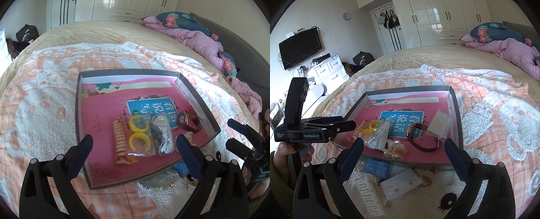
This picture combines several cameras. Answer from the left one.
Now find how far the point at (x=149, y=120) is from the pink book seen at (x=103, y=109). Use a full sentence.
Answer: The distance separating the pink book seen at (x=103, y=109) and the point at (x=149, y=120) is roughly 93mm.
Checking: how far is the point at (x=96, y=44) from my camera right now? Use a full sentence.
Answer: The distance from the camera to the point at (x=96, y=44) is 411mm.
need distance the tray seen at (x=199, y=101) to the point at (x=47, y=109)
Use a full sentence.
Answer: distance from the tray seen at (x=199, y=101) to the point at (x=47, y=109) is roughly 388mm
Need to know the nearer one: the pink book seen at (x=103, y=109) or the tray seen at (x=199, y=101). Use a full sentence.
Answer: Looking at the pink book seen at (x=103, y=109) and the tray seen at (x=199, y=101), the camera sits closer to the pink book.
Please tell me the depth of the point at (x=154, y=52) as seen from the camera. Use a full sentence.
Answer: The range from the camera to the point at (x=154, y=52) is 433mm.
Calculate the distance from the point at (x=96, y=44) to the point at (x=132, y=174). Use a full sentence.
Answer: The point at (x=132, y=174) lies at a distance from the point at (x=96, y=44) of about 523mm.
